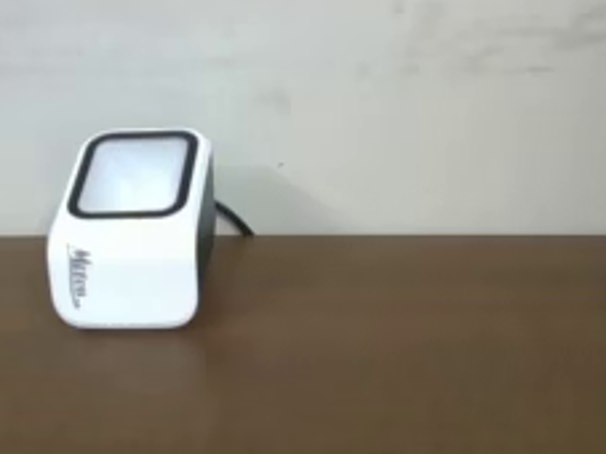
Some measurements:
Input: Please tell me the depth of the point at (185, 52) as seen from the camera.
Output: 60.3 cm
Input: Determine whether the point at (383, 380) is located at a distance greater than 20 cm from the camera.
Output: yep
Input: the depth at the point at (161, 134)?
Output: 57.2 cm
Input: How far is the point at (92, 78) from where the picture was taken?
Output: 61.7 cm
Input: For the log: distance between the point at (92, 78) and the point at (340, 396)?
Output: 30.9 cm
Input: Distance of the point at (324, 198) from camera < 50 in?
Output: yep
